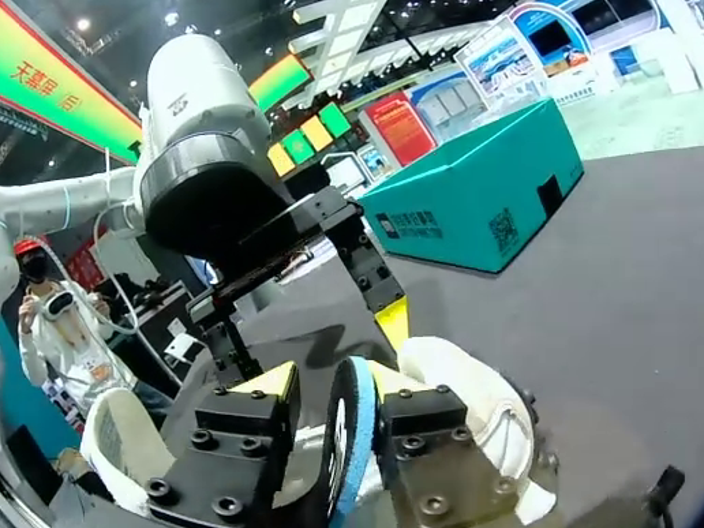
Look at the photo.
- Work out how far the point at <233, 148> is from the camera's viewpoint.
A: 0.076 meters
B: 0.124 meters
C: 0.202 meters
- B
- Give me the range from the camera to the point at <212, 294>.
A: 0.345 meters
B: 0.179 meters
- B
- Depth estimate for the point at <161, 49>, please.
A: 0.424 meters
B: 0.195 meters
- B
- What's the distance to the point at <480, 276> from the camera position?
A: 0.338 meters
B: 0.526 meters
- A
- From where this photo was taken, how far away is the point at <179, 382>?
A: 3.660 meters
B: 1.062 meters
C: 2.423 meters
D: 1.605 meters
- D
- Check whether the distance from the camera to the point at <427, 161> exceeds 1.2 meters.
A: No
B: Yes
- A
